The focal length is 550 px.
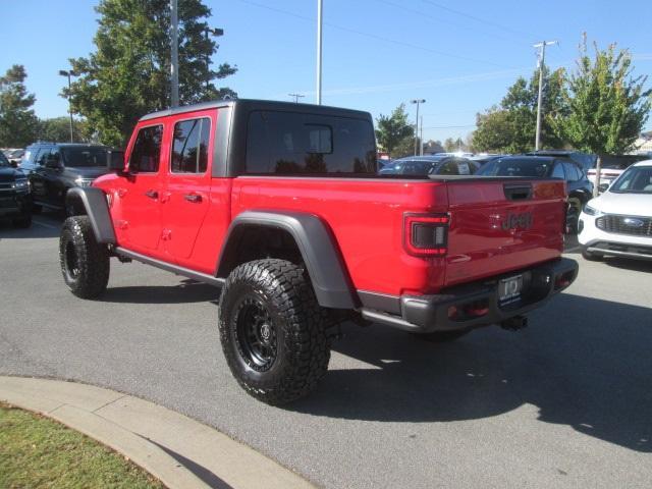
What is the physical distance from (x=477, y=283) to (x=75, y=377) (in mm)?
2881

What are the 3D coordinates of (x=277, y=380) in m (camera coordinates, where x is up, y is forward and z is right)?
(-0.85, 3.40, -0.30)

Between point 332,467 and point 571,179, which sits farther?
point 571,179

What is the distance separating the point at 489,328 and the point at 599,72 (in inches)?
571

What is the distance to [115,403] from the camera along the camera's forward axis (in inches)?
138

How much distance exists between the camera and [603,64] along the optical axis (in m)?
16.7

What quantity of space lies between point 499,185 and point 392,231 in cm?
83

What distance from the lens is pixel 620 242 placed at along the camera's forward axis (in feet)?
25.1

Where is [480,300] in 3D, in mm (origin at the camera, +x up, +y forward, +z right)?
(-314, 3098, 873)

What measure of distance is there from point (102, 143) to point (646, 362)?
82.8 ft

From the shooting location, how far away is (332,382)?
3961 millimetres

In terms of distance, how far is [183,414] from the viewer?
11.3 ft

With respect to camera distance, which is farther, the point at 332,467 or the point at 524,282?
the point at 524,282

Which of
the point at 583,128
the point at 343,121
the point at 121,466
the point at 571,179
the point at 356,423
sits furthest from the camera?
the point at 583,128

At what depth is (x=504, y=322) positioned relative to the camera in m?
3.63

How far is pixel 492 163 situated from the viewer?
11625mm

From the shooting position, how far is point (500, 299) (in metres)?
3.35

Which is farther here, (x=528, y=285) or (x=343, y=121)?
(x=343, y=121)

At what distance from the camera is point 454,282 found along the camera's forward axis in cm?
309

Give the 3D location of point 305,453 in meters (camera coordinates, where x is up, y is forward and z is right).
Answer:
(-1.15, 3.00, -0.11)

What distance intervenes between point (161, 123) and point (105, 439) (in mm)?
2921

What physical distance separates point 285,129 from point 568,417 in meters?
2.89

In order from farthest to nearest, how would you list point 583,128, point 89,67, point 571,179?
point 89,67
point 583,128
point 571,179
